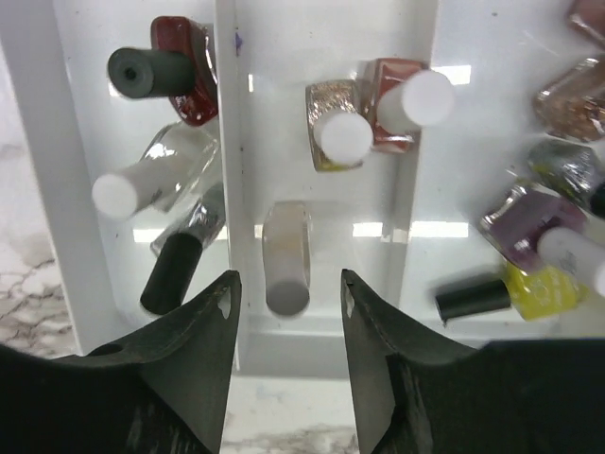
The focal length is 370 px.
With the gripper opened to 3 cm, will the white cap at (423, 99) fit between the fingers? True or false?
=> True.
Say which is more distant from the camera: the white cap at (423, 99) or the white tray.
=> The white tray.
